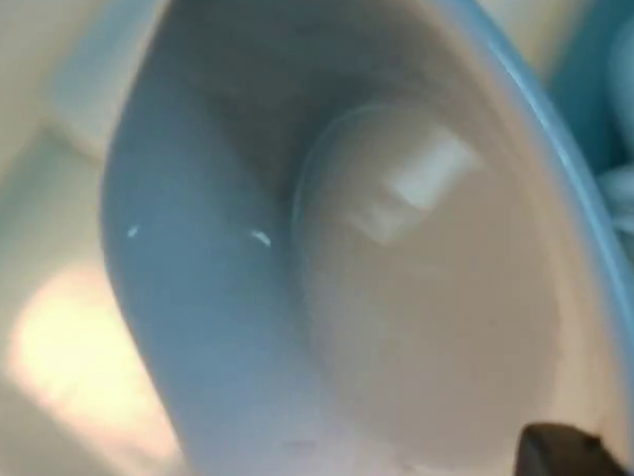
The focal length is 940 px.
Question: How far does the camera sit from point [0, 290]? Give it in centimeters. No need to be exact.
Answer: 66 centimeters

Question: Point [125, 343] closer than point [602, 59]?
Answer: No

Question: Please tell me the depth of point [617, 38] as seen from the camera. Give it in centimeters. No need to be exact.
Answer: 50 centimeters

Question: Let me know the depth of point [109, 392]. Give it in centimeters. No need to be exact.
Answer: 58 centimeters

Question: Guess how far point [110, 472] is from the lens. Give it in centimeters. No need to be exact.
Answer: 56 centimeters

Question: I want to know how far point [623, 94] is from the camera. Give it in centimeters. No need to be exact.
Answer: 50 centimeters

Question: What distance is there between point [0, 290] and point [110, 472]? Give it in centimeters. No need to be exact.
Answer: 18 centimeters

